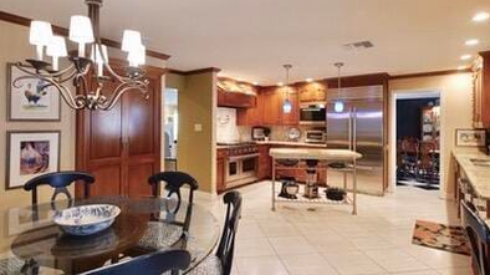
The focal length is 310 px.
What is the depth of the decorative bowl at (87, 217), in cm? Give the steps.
Opposite edges: (53, 221), (119, 214)
True span ≈ 40.1 cm
Span in the image = √((119 − 53)² + (221 − 214)²) = 66 px
Depth = focal length × true span / span in the image = 310 × 40.1 / 66 = 188.3 cm
